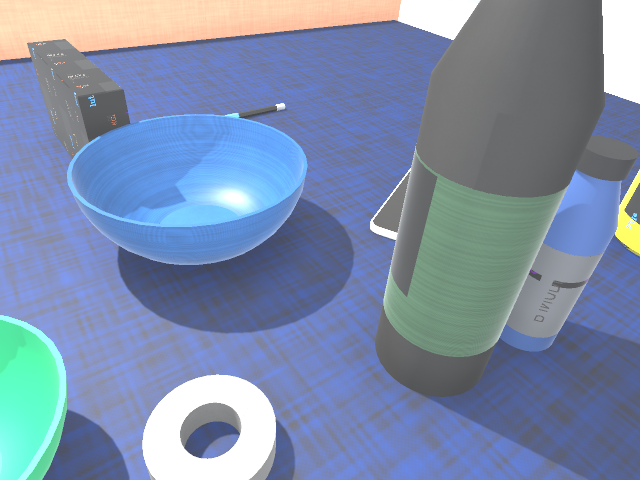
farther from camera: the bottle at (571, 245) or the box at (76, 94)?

The box

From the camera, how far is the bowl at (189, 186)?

44.8 cm

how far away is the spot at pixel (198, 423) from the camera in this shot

26.5 cm

